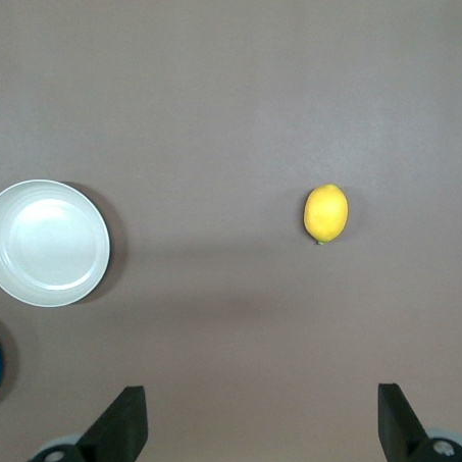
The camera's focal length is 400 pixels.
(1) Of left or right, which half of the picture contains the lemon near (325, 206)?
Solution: Right.
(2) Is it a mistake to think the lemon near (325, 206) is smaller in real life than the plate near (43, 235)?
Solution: No.
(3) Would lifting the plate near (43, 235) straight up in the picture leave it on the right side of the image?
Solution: No.
